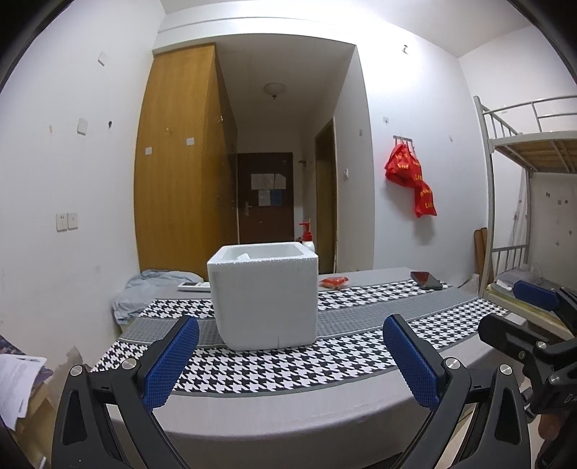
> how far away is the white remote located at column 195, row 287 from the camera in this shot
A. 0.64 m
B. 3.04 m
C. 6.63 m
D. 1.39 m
A
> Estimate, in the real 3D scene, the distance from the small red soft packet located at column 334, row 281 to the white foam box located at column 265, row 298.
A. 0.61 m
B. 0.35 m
B
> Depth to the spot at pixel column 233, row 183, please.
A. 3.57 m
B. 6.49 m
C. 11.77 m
A
